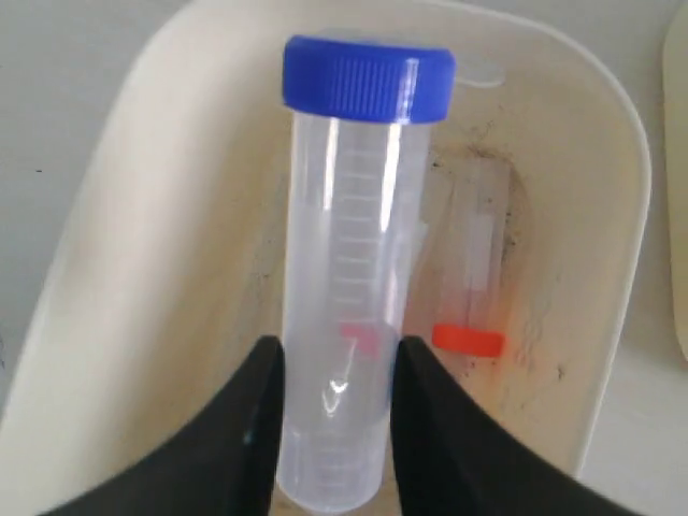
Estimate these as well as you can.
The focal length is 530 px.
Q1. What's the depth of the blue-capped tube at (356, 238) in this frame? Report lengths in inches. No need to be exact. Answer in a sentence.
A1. Seen from the camera, the blue-capped tube at (356, 238) lies at a depth of 4 inches.

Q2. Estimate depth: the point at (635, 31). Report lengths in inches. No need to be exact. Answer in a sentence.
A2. The estimated depth of the point at (635, 31) from the camera is 12 inches.

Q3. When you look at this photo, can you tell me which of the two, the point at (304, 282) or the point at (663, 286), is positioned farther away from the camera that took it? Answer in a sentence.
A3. Comparing the point at (304, 282) with the point at (663, 286), the object at greater depth is the point at (663, 286).

